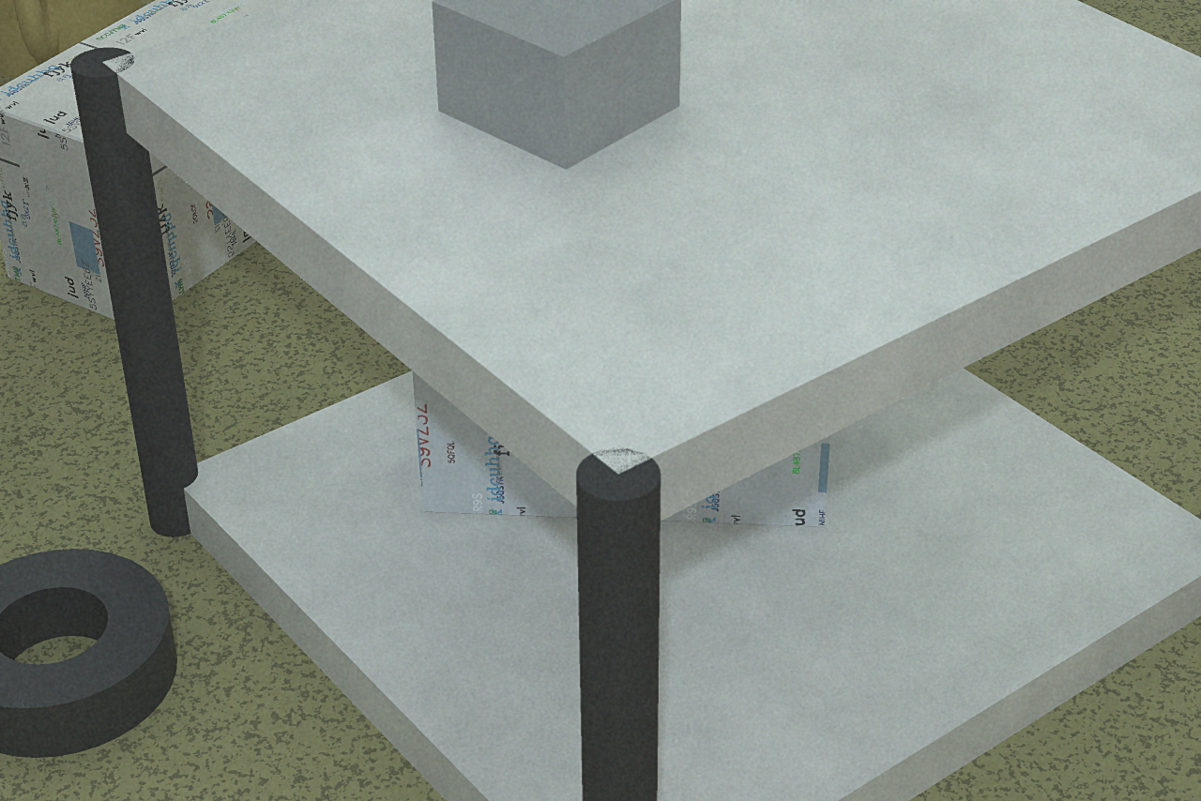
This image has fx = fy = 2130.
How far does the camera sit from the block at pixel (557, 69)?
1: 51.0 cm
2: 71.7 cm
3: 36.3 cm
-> 1
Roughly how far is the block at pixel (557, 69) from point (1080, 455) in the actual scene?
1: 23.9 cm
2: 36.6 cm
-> 1
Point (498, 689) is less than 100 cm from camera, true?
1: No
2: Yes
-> 2
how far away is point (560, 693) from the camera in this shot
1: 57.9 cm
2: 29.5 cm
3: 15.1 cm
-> 1
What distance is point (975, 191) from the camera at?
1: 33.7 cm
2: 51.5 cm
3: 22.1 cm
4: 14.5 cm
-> 2
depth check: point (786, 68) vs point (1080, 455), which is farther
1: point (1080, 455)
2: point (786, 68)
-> 1
